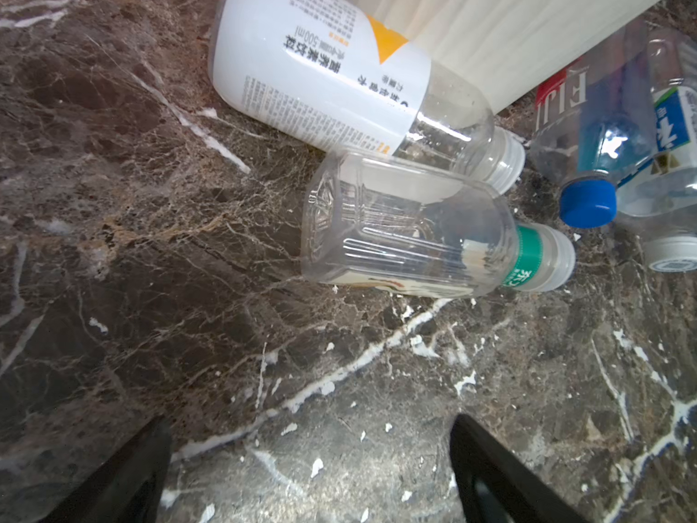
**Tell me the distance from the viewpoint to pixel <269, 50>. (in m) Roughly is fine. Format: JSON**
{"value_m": 0.13}

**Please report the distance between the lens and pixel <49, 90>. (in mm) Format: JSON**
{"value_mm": 142}

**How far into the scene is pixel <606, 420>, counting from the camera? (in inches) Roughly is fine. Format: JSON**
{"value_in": 10}

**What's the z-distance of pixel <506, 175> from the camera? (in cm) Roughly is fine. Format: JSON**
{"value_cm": 21}

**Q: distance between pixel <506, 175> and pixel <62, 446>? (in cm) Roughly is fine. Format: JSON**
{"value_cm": 27}

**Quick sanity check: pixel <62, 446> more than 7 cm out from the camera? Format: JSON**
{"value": true}

